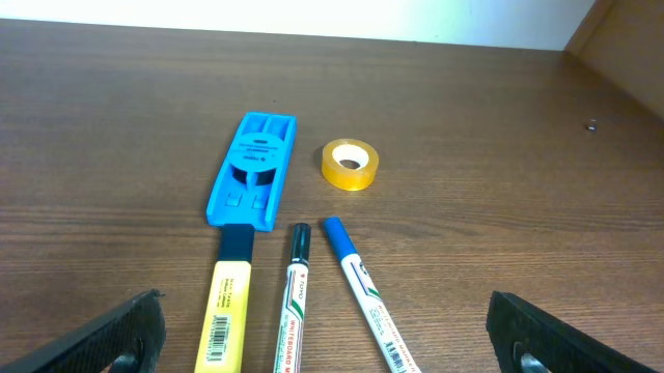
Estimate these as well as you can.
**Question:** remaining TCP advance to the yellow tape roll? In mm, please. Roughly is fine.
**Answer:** 248 millimetres or so.

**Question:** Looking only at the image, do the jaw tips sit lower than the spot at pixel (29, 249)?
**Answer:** Yes.

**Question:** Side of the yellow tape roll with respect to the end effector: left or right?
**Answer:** Confirmed: right.

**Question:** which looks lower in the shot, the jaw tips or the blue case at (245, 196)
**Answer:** The jaw tips are lower in the shot.

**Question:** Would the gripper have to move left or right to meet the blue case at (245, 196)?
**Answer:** Left!

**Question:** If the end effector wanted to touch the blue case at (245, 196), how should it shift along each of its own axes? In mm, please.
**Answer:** Move 73 millimetres to the left, 57 millimetres down and 186 millimetres forward.

